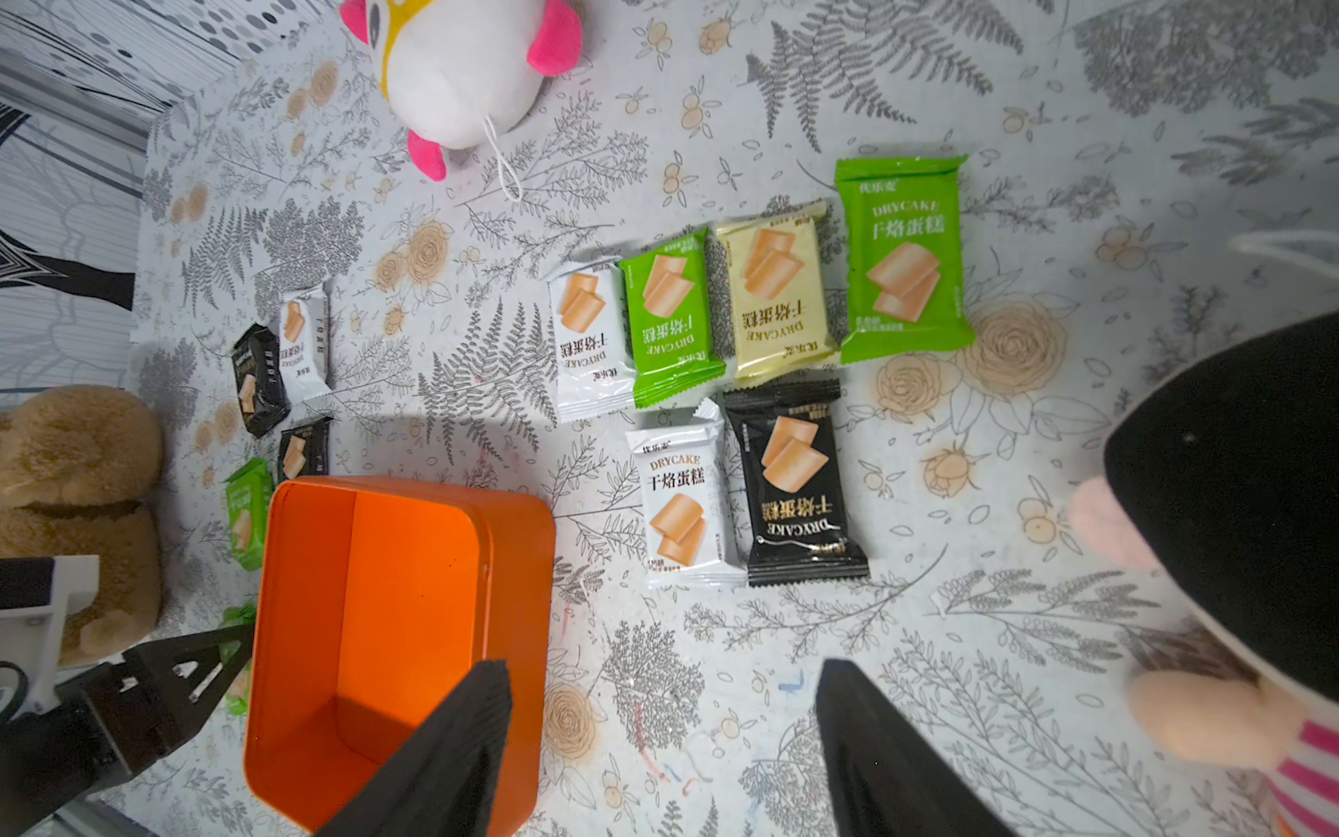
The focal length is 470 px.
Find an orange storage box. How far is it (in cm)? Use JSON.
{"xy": [406, 582], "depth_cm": 32.5}
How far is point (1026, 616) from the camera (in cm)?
19.0
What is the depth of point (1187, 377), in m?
0.14
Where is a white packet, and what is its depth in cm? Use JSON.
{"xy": [597, 373], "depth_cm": 26.5}
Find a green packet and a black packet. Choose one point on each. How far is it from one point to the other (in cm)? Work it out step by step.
Green packet: at (899, 193), depth ≈ 20.5 cm
Black packet: at (806, 547), depth ≈ 21.2 cm
Offset in the image plane ≈ 15.1 cm
Depth offset = 21.2 - 20.5 = 0.7 cm
Straight-line distance = √(offset in the image plane² + depth offset²) = √(15.1² + 0.7²) = 15.1 cm
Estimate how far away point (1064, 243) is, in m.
0.19
